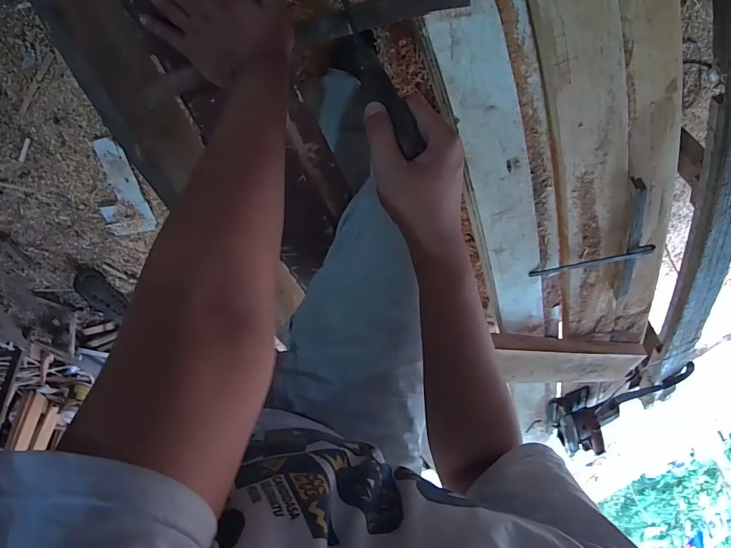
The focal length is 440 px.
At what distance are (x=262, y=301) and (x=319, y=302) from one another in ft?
0.977

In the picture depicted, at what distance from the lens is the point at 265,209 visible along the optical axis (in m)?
0.277

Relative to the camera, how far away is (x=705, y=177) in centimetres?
65.1

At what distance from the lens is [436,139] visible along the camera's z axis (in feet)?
1.116

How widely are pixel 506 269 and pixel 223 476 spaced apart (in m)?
0.629

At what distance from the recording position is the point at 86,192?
1.138m

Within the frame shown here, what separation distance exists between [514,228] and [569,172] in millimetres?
125

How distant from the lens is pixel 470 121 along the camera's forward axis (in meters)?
0.514

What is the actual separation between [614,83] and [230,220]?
1.744ft

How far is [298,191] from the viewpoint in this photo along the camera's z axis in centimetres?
56.7

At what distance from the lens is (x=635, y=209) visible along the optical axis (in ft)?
2.010

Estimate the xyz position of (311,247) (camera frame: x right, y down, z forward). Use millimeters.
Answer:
(-77, -38, 621)

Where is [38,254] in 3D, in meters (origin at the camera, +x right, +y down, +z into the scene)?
(-1.207, -0.054, 1.290)

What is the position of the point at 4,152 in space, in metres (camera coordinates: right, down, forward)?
(-1.130, -0.357, 0.983)

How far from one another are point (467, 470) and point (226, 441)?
0.273 meters

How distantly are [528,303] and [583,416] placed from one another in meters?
0.576

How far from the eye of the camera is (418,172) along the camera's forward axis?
340 millimetres

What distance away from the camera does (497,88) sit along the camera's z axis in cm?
48.4
